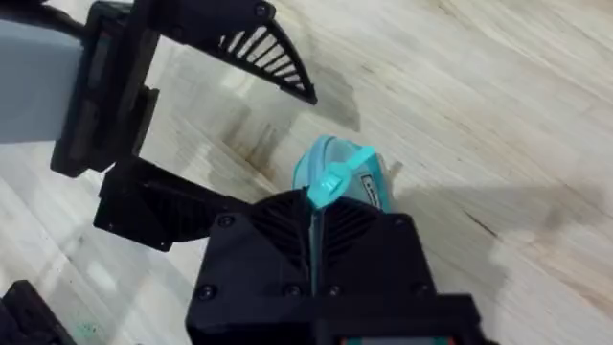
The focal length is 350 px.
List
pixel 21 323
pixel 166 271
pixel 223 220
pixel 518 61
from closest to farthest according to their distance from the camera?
pixel 223 220, pixel 518 61, pixel 166 271, pixel 21 323

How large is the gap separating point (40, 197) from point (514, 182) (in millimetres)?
527

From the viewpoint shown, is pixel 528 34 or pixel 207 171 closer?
pixel 528 34

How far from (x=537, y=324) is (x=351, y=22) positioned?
312mm

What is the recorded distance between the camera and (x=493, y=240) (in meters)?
0.292

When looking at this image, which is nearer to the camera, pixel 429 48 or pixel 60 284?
pixel 429 48

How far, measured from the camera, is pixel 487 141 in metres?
0.303

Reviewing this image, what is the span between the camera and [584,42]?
293 millimetres

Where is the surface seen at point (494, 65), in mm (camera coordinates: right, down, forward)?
(163, -90, 309)

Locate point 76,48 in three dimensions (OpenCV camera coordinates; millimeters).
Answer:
(-119, -61, 178)

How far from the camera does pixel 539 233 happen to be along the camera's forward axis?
0.931 ft

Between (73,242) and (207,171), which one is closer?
(207,171)

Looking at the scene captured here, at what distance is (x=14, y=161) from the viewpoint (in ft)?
1.495

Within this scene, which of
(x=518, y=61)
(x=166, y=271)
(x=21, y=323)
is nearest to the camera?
(x=518, y=61)

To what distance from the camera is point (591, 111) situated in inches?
11.22

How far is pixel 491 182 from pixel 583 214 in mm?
70

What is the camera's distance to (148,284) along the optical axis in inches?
14.88

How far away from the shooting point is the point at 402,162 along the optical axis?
32.0cm

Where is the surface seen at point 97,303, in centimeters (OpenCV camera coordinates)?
(-24.0, 15.3, 39.3)

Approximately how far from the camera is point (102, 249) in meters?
0.400

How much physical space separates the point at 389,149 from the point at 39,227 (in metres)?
0.429

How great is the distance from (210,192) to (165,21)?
4.51 inches

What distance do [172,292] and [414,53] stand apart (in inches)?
13.53
